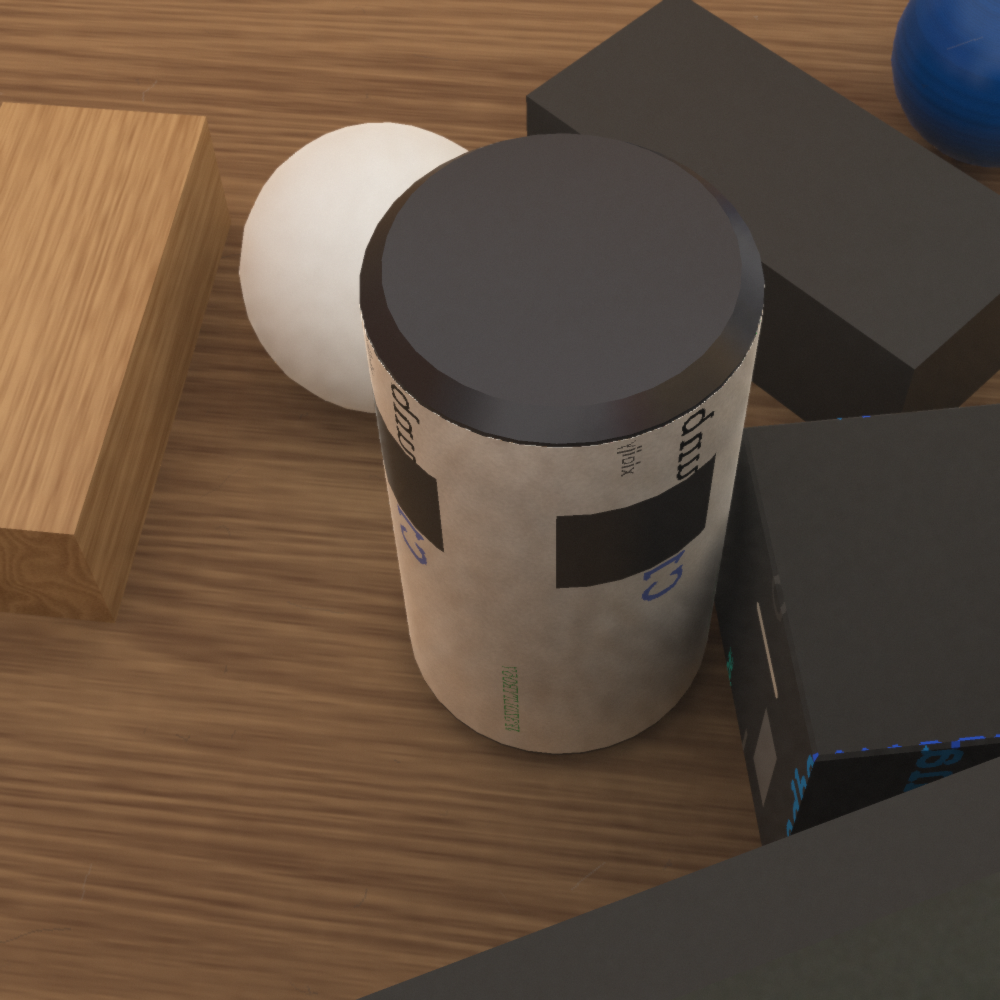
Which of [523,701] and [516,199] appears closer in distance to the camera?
[516,199]

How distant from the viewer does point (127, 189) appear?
38.8 centimetres

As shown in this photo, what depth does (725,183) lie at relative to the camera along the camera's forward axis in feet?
1.243

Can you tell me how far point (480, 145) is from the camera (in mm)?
446

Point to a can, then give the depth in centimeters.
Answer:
[560,427], 24.6 centimeters

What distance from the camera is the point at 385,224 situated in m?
0.269

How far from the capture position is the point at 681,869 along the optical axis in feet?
1.089

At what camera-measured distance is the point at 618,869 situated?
332 millimetres

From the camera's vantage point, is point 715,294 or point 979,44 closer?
point 715,294

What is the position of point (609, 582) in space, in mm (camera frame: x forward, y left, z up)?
(284, -19, -14)

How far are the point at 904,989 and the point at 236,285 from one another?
0.939ft

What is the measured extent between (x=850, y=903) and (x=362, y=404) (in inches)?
9.20

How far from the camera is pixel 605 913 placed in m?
0.153

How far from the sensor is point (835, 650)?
0.284 metres

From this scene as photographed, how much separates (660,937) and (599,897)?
18.2 cm

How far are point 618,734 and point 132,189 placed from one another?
174 millimetres

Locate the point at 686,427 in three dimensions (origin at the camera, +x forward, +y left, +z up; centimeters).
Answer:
(25.3, -2.9, 1.1)

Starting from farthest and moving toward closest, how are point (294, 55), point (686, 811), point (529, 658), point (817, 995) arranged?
point (294, 55), point (686, 811), point (529, 658), point (817, 995)
